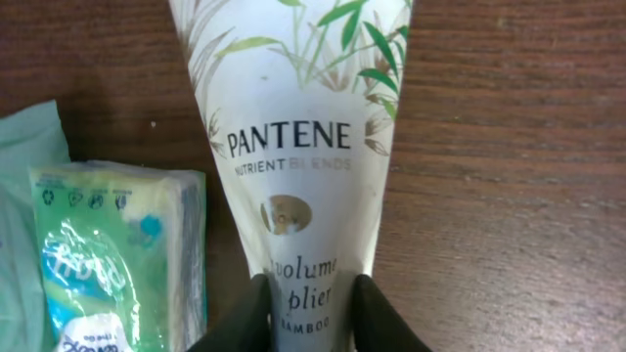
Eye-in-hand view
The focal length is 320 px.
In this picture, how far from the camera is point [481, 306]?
10.7 cm

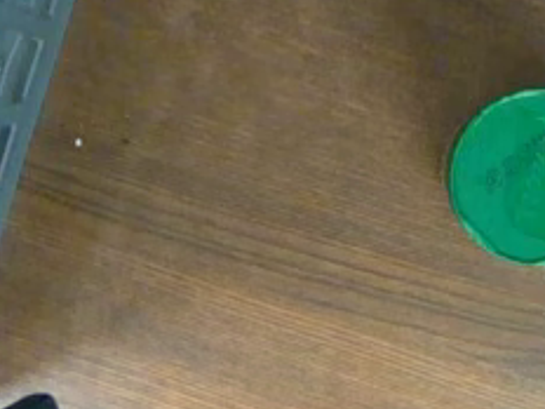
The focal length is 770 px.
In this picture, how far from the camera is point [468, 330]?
35.9 cm

